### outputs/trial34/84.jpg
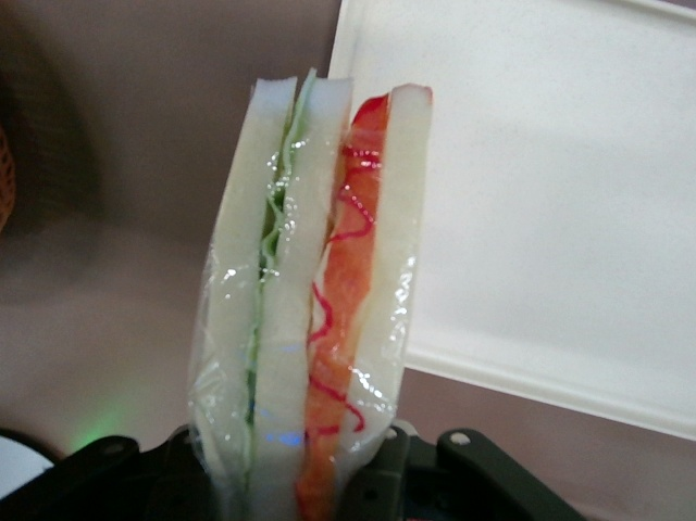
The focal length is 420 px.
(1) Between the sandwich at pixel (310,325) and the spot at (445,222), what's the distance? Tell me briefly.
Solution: roughly 7.6 inches
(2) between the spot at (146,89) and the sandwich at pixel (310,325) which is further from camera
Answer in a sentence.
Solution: The spot at (146,89) sits farther back.
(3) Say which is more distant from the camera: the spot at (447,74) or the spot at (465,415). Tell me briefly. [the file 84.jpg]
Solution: the spot at (465,415)
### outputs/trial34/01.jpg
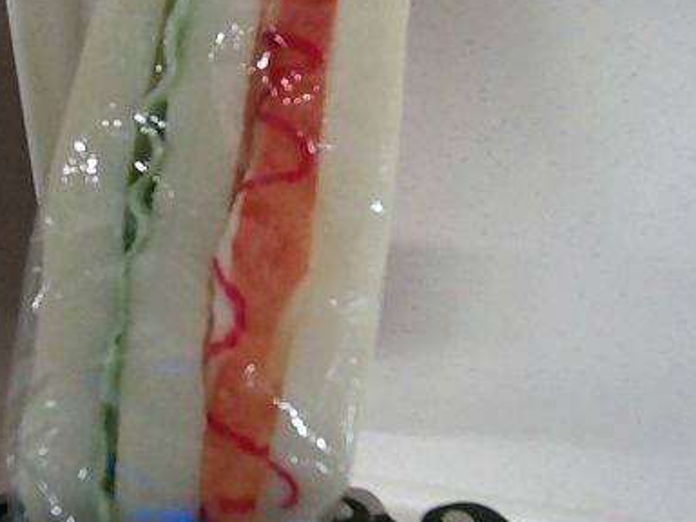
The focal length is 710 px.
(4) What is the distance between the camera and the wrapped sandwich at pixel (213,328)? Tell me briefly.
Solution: Around 4.0 inches.
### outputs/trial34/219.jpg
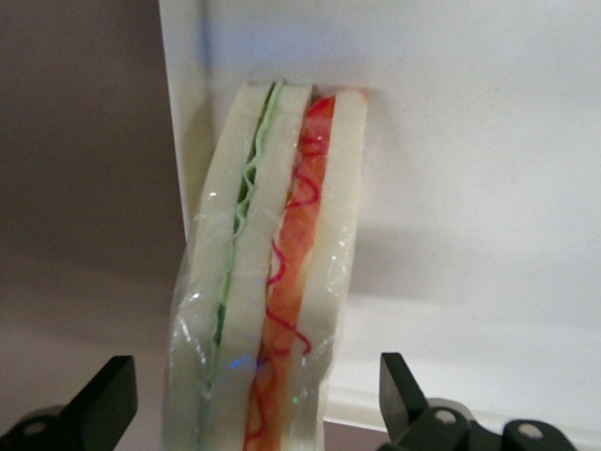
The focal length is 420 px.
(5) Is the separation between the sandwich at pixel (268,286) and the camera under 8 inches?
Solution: yep
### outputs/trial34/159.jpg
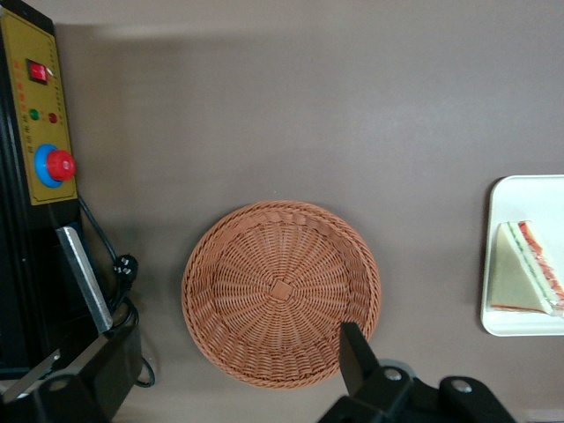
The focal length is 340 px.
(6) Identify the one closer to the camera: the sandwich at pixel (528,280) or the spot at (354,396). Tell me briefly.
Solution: Should be the spot at (354,396).
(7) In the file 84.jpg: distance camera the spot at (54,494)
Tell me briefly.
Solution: Roughly 3.6 inches from the viewpoint.
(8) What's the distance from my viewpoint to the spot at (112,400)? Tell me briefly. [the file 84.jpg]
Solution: 17.3 inches, roughly.
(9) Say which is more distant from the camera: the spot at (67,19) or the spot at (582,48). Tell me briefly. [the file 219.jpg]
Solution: Looks like the spot at (67,19).
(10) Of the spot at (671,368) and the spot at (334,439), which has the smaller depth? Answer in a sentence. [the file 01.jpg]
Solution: It's the spot at (334,439).
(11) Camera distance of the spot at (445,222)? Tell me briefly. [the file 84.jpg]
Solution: 11.0 inches.
